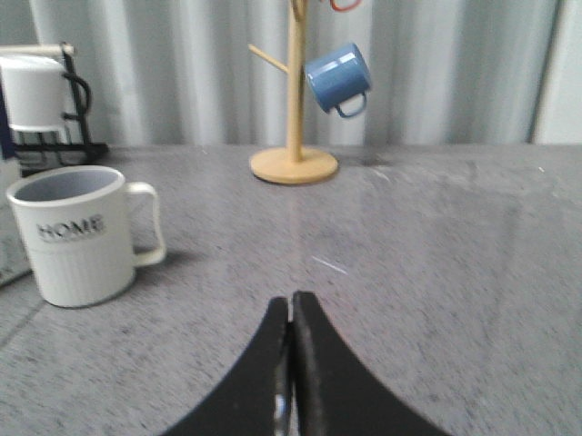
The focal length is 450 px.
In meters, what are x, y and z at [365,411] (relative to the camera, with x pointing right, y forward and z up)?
(0.011, 0.065, -0.029)

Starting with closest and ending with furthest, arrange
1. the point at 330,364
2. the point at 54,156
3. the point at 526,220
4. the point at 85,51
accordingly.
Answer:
the point at 330,364
the point at 526,220
the point at 54,156
the point at 85,51

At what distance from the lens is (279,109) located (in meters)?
0.761

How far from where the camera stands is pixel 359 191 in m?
0.570

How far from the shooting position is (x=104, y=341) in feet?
1.076

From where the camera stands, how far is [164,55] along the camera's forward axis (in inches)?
29.91

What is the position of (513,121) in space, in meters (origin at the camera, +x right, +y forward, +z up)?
(0.370, 0.743, 0.142)

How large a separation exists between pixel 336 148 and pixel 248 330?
456 mm

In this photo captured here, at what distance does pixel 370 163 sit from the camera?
2.187ft

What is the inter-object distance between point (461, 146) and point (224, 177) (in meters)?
0.388

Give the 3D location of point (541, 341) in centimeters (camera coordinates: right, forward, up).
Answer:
(17.8, 31.7, -9.4)

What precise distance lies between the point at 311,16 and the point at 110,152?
397 mm

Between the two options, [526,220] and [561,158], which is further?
[561,158]

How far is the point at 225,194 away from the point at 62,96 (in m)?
0.264

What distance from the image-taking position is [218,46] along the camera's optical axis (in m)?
0.732

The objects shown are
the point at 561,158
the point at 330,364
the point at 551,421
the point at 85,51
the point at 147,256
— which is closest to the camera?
the point at 330,364

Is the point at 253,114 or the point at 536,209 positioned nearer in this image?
the point at 536,209

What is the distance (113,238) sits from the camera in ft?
1.174

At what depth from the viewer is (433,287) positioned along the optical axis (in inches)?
14.94

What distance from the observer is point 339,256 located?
1.399 feet

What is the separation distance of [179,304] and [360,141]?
1.678 feet

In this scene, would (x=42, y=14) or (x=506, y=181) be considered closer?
(x=506, y=181)

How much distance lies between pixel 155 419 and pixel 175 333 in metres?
0.074
